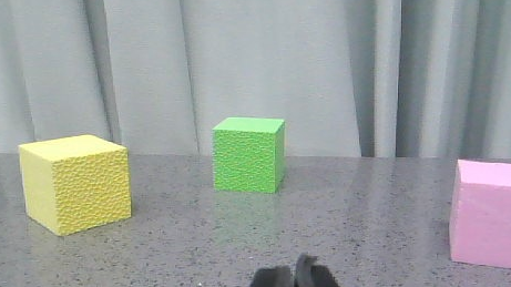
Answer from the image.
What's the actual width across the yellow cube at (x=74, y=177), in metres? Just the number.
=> 0.083
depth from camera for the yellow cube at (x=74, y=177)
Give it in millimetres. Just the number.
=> 410
